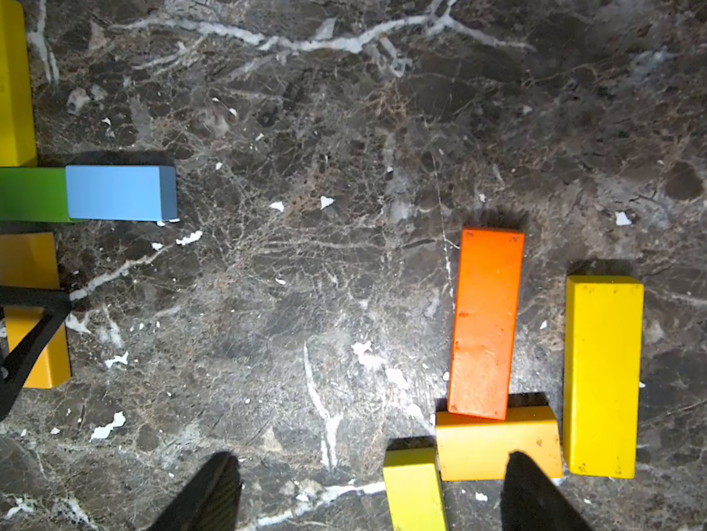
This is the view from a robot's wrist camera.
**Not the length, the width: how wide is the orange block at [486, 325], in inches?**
My estimate is 1.2 in.

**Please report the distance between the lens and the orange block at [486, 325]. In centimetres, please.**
Depth: 20.0 cm.

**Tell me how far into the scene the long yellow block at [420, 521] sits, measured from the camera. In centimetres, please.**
It's about 21.7 cm away.

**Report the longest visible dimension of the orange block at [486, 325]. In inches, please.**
Estimated 3.5 in.

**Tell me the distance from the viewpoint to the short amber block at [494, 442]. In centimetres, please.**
I'd say 20.5 cm.

